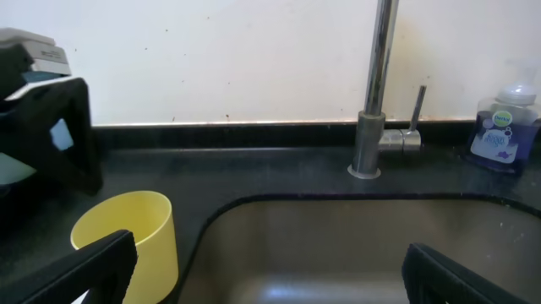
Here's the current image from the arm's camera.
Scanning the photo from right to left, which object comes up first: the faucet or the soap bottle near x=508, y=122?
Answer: the soap bottle
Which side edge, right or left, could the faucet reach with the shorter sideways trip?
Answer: right
